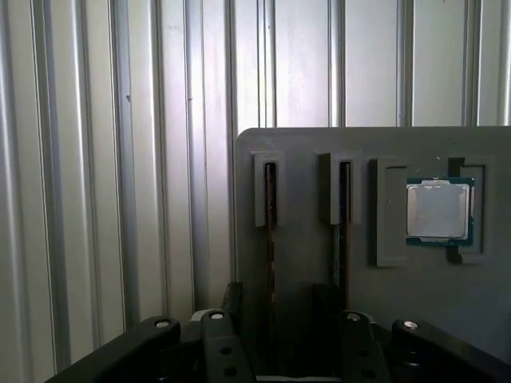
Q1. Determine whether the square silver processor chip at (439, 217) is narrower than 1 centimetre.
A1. Nope

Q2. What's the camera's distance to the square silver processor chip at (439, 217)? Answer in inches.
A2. 7

